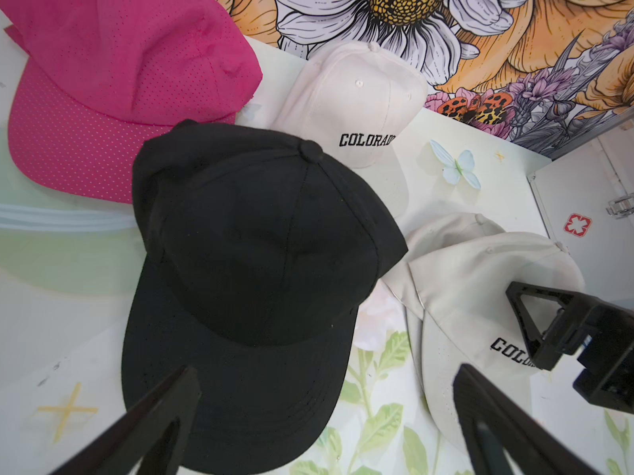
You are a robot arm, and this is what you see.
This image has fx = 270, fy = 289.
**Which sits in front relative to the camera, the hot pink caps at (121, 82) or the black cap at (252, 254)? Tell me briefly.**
The black cap is the nearer one.

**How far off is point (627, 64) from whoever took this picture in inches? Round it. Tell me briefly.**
17 in or so.

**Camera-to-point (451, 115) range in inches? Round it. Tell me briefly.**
Point (451, 115) sits about 21 in away.

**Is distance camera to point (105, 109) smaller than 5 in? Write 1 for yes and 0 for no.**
0

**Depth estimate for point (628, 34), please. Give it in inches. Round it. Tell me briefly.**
Its depth is about 15 in.

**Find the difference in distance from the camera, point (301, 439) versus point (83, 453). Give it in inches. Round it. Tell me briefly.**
Something like 6 in.

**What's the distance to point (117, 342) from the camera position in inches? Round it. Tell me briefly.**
8 in or so.

